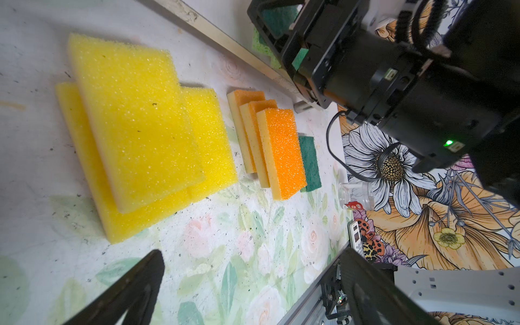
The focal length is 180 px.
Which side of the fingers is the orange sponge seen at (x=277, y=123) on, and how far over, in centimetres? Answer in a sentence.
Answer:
Seen from the wrist camera, the orange sponge seen at (x=277, y=123) is offset from the fingertips by 3.5 cm to the right.
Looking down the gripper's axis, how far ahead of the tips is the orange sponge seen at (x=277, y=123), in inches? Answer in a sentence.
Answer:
The fingertips would draw level with the orange sponge seen at (x=277, y=123) after a forward move of 7.1 in.
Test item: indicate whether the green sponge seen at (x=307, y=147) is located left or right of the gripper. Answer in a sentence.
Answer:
To grasp the green sponge seen at (x=307, y=147), the jaws have to slide right.
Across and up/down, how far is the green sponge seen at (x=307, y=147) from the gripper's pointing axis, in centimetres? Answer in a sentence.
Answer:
The in-plane displacement from the gripper axis to the green sponge seen at (x=307, y=147) amounts to 12.7 cm to the right and 7.8 cm down.
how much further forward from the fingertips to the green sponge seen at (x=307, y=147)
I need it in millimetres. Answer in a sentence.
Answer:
The forward offset of the green sponge seen at (x=307, y=147) from the gripper's fingertips along the gripper's pointing direction is 313 mm.
